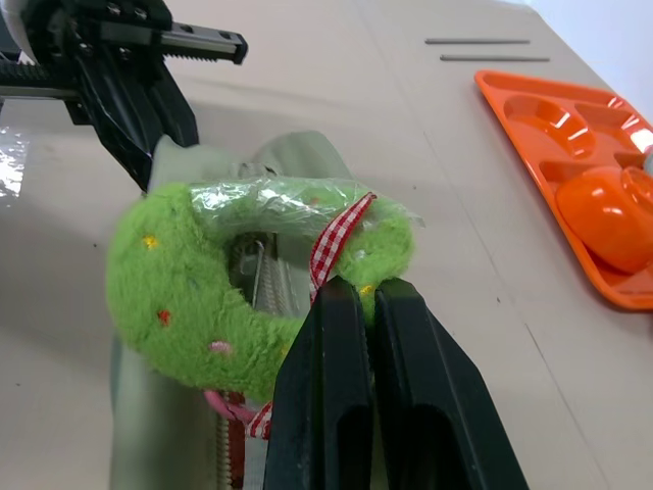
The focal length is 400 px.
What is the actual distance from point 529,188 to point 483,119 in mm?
111

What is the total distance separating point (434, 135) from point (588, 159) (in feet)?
0.577

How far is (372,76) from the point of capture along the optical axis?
48.2 centimetres

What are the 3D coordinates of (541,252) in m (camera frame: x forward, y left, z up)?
(0.360, -0.197, -0.006)

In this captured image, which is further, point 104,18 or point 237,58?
point 237,58

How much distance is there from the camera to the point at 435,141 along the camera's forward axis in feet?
1.409

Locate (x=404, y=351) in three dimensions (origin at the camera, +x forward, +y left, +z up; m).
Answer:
(0.067, -0.014, -0.018)

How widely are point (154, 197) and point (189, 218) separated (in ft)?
0.036

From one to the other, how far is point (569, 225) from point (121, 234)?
39.2cm

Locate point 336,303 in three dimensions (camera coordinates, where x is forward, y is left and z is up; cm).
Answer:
(8.0, -0.3, -1.1)

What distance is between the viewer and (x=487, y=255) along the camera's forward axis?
345mm

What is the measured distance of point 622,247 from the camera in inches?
13.85

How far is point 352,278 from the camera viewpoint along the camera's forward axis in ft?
0.305

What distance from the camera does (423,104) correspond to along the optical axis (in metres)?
0.469

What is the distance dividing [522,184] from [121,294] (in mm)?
417

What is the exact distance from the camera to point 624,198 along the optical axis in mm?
350

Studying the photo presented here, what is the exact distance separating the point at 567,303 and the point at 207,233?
32.9cm

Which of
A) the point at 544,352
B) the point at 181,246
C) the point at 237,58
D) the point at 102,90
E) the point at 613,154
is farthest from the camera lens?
the point at 613,154

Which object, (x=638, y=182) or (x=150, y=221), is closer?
(x=150, y=221)

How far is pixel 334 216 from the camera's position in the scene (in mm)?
101

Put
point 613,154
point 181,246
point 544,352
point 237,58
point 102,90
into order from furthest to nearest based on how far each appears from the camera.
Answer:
point 613,154, point 544,352, point 237,58, point 102,90, point 181,246

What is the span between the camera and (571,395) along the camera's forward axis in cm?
27.8
